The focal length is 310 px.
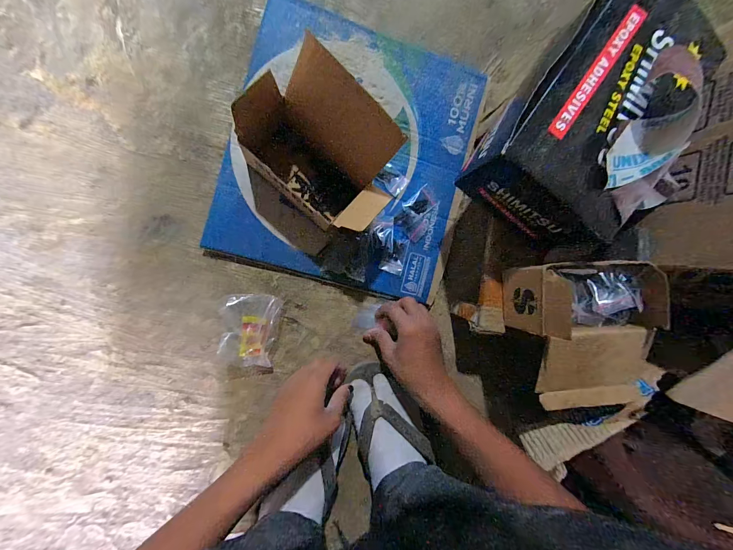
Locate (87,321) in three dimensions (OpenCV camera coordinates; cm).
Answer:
(-34.2, 5.7, 38.0)

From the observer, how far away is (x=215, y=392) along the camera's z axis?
410 mm

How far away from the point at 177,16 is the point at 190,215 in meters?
0.250

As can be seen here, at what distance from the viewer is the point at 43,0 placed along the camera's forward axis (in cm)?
36.6

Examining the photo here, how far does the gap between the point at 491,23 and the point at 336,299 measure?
18.76 inches

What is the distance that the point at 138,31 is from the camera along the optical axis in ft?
1.260

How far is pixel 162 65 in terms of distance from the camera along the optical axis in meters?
0.390

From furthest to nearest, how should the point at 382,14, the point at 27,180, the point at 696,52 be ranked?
the point at 382,14 → the point at 27,180 → the point at 696,52

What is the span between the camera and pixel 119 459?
0.388 meters

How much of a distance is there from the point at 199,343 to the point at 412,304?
28.6 cm

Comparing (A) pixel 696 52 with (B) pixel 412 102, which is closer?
(A) pixel 696 52

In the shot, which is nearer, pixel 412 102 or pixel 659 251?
pixel 659 251

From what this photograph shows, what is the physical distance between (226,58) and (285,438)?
46.9 cm

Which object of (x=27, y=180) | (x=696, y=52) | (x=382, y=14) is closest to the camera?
(x=696, y=52)

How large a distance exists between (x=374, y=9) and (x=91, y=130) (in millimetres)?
398

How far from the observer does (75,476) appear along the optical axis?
38.2 centimetres

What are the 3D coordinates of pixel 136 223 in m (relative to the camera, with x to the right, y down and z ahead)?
(-0.289, -0.065, 0.390)

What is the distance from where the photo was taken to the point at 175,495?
0.401 metres

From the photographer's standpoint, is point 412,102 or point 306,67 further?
point 412,102

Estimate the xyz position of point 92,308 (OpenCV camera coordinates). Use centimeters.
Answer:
(-33.6, 4.0, 38.0)

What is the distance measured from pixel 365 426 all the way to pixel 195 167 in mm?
401

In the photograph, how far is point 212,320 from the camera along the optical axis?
40.8cm

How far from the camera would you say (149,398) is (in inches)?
15.62
